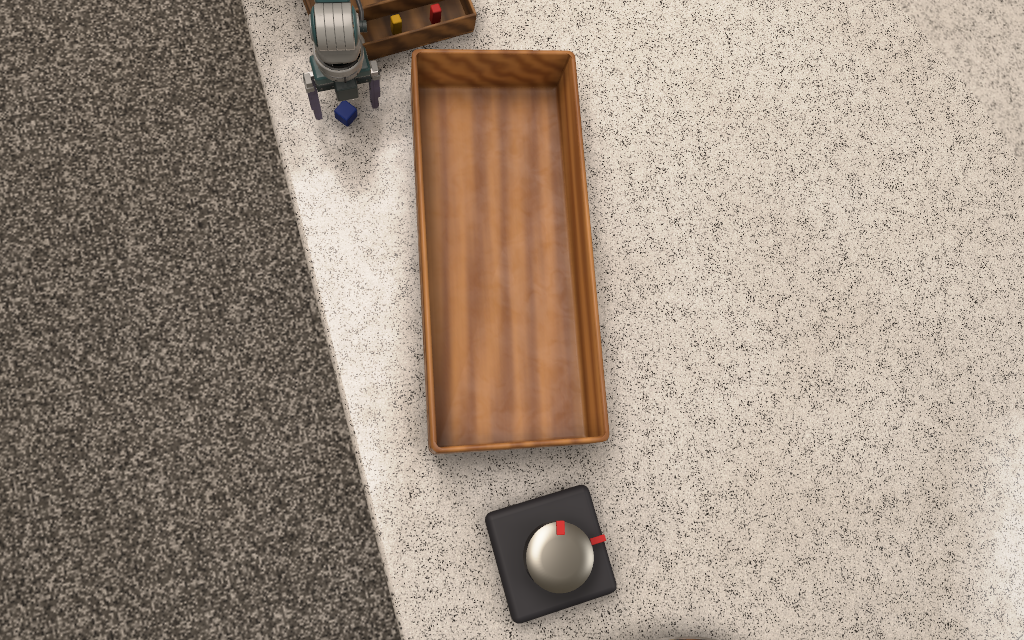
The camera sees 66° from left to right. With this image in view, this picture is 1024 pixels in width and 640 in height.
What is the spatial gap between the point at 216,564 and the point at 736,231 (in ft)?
4.790

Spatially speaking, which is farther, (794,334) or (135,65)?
(135,65)

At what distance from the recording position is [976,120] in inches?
58.84

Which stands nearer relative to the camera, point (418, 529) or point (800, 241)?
point (418, 529)

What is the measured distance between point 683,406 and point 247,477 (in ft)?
3.927

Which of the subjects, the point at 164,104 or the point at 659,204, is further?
the point at 164,104

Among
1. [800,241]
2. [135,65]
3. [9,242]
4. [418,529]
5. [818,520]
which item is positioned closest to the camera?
[418,529]

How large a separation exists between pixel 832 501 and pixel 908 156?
64.9 centimetres

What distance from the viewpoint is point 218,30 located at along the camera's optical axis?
220.4 cm

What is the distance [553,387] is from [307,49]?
0.697 metres

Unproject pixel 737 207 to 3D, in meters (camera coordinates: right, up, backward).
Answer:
(0.395, 0.197, -1.390)

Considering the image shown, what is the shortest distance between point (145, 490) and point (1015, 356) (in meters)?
1.912

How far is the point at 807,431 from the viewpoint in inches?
52.39

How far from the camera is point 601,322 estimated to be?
131.5 cm

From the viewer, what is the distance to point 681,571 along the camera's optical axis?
4.124 feet

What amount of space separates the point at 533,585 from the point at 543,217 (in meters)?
0.585

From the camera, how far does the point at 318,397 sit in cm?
205.7

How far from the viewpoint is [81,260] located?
203.6 cm

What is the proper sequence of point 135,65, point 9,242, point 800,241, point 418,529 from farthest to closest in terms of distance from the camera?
point 135,65 > point 9,242 > point 800,241 > point 418,529

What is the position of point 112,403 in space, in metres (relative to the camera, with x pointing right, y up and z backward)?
(-0.997, -0.208, -1.982)

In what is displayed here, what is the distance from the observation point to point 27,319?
6.531 feet

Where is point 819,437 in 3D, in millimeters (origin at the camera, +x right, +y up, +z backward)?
(516, -197, -1332)

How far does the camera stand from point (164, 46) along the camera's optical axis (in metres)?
2.173
